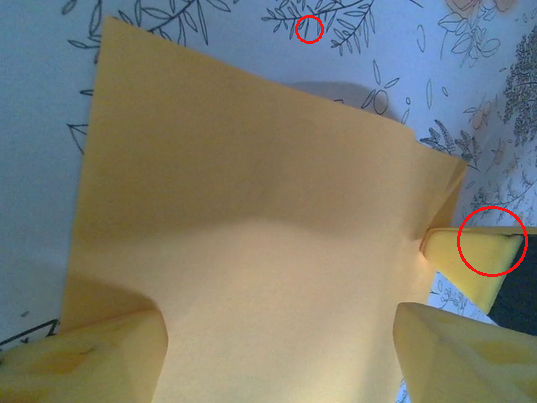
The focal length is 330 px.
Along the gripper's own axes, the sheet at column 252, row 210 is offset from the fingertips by 8 millimeters to the left, 24 millimeters up and 22 millimeters forward.
